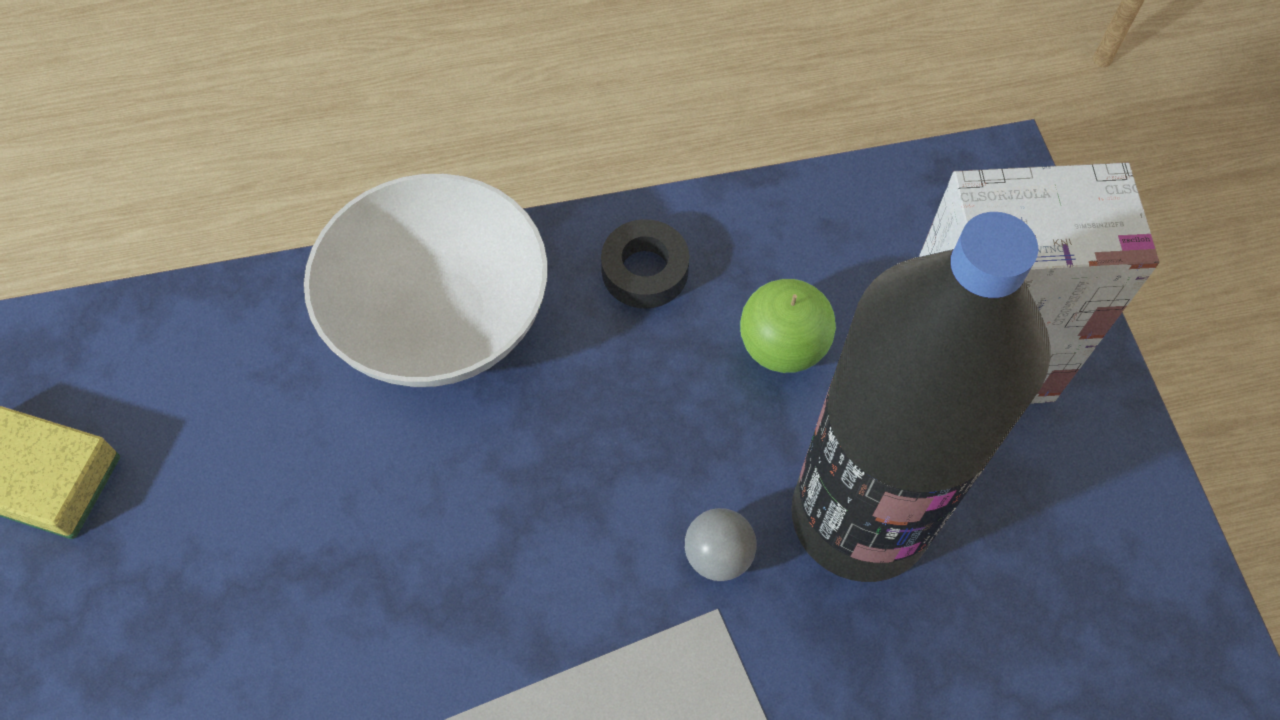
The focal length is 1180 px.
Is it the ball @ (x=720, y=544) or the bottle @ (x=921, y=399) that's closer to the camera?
the bottle
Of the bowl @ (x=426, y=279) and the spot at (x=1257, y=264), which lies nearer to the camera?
the bowl @ (x=426, y=279)
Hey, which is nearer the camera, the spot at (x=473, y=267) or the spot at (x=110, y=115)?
the spot at (x=473, y=267)
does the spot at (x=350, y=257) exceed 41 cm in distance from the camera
yes
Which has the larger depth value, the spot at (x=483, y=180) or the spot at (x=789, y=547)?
the spot at (x=483, y=180)
